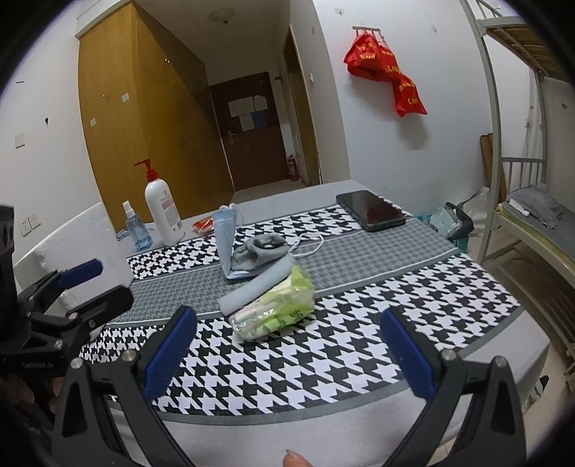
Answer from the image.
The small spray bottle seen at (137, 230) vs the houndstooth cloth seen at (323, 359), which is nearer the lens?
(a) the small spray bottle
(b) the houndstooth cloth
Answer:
b
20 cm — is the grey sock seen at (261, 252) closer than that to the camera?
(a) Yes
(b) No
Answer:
b
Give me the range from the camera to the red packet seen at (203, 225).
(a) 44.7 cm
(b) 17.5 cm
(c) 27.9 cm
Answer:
a
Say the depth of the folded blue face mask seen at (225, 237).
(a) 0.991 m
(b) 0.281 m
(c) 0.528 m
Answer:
b
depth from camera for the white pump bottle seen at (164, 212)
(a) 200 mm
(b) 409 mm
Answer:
b
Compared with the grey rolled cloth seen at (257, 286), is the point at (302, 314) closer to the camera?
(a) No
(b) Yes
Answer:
b
